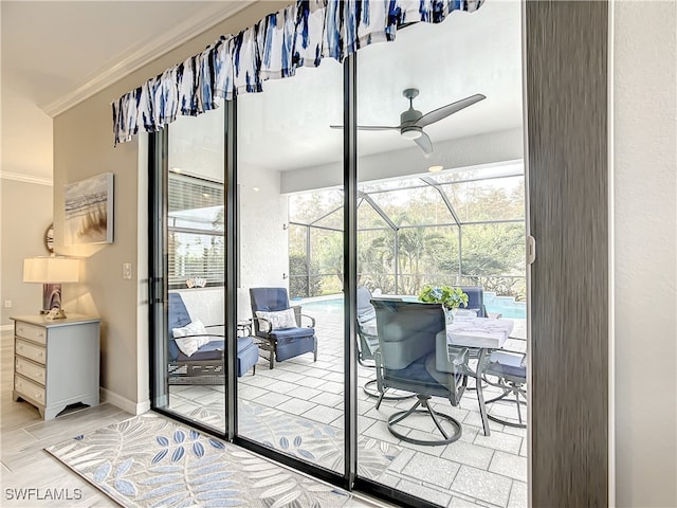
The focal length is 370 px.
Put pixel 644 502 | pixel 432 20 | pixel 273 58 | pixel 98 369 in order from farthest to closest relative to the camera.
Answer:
pixel 98 369 → pixel 273 58 → pixel 432 20 → pixel 644 502

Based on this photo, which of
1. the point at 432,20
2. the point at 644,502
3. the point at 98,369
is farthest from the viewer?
the point at 98,369

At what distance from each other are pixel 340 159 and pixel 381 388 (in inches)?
50.7

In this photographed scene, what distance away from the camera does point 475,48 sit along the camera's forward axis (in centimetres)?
176

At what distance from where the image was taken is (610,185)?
1131mm

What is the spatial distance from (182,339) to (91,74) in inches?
93.9

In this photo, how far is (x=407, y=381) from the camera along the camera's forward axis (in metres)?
1.96

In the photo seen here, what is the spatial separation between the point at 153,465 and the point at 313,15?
2554mm

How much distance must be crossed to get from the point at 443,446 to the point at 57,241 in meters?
3.97

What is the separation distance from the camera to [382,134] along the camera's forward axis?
78.0 inches

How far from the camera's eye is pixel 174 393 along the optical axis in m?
2.88

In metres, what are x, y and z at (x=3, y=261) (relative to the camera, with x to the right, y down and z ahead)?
(-5.59, 0.13, 6.20)

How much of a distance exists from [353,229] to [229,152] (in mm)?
1114

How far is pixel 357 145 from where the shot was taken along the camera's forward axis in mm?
2010

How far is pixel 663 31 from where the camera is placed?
1109 mm

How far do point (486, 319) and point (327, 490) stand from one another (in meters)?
1.20

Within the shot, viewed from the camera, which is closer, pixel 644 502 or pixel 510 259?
pixel 644 502

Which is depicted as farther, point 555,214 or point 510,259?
point 510,259

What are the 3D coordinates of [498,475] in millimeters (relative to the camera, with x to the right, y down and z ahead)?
(712, 984, 1648)

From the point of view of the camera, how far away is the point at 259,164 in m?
2.55

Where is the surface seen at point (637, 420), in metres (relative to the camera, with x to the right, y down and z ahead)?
(0.92, 0.51, 1.14)

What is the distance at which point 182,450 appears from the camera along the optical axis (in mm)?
2318

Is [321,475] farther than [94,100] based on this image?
No
